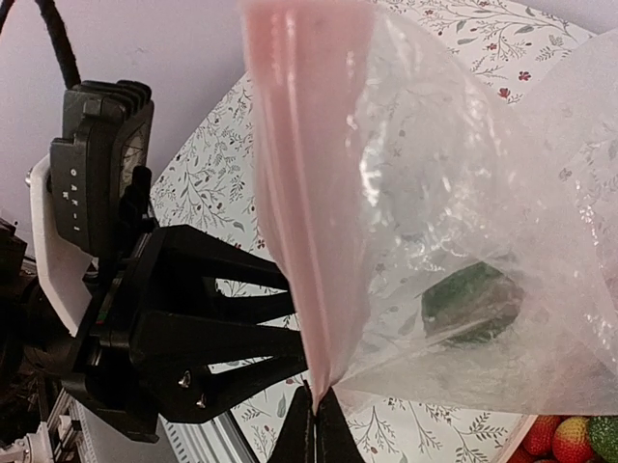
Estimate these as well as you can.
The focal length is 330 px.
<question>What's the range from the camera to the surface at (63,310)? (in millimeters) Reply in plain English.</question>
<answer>In camera coordinates, the surface at (63,310) has a depth of 95 mm.</answer>
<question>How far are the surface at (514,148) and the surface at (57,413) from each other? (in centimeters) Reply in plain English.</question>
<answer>The surface at (57,413) lies at a distance from the surface at (514,148) of about 120.6 cm.</answer>
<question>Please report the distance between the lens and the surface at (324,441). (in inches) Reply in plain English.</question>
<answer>The depth of the surface at (324,441) is 2.5 in.</answer>
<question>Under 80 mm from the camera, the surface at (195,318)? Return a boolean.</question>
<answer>False</answer>
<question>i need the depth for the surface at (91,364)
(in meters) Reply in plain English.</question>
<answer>In camera coordinates, the surface at (91,364) has a depth of 0.093 m.</answer>
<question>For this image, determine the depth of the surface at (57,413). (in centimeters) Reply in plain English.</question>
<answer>The range from the camera to the surface at (57,413) is 66.1 cm.</answer>
